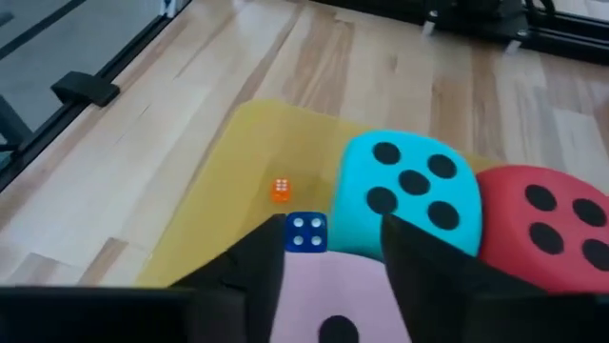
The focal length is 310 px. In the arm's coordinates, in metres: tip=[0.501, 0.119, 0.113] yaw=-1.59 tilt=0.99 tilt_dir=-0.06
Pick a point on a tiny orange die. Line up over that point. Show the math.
Tiny orange die: at (281, 191)
Spot straight below the gripper: (322, 265)
Offset right in the image ≈ -0.023 m
Offset up in the image ≈ 0.081 m
Image right, in the arm's axes = (cos(yaw), sin(yaw)) = (cos(-1.59), sin(-1.59)) = (-0.019, -1.000)
Image up, in the arm's axes = (-sin(yaw), cos(yaw)) = (1.000, -0.019)
Move = offset right × image right + offset up × image up = -0.023 × (-0.019, -1.000) + 0.081 × (1.000, -0.019) = (0.081, 0.021) m
Goal = tip + move = (0.501, 0.119) + (0.081, 0.021) = (0.582, 0.140) m
Length of the move = √(0.081² + 0.021²) = 0.084 m
Lined up before the move (within 0.02 m)? 0.084 ≥ 0.02, so no
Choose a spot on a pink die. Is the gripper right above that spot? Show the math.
Pink die: at (327, 300)
Spot straight below the gripper: (322, 265)
Offset right in the image ≈ 0.002 m
Offset up in the image ≈ -0.016 m
Image right, in the arm's axes = (cos(yaw), sin(yaw)) = (cos(-1.59), sin(-1.59)) = (-0.019, -1.000)
Image up, in the arm's axes = (-sin(yaw), cos(yaw)) = (1.000, -0.019)
Move = offset right × image right + offset up × image up = 0.002 × (-0.019, -1.000) + (-0.016) × (1.000, -0.019) = (-0.016, -0.002) m
Goal = tip + move = (0.501, 0.119) + (-0.016, -0.002) = (0.485, 0.117) m
Length of the move = √((-0.016)² + (-0.002)²) = 0.016 m
Lined up (within 0.02 m)? 0.016 < 0.02, so yes
